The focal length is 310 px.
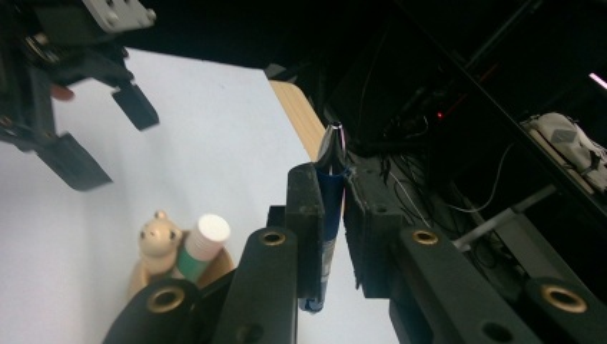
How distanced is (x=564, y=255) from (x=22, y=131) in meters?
1.702

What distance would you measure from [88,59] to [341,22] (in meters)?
1.374

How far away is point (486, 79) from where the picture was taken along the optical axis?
5.259 ft

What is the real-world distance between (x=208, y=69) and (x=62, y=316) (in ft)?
1.323

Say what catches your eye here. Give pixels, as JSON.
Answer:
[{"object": "dark blue pen", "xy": [329, 188]}]

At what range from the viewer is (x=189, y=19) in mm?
1153

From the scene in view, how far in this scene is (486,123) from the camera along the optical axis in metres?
1.509

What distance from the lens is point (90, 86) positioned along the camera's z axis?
15.19 inches

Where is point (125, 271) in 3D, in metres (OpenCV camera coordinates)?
(-0.158, 0.089, 0.276)

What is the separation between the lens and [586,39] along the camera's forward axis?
1250mm

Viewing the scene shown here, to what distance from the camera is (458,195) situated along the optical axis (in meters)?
1.841

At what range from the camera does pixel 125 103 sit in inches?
10.73

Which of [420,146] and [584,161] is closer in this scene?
[584,161]

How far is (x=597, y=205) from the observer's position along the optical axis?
0.733 m

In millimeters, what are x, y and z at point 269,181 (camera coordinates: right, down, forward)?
(-45, 14, 426)

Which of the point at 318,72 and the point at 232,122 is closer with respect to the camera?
the point at 232,122

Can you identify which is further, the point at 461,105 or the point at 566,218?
the point at 461,105

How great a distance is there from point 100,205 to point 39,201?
4.7 centimetres
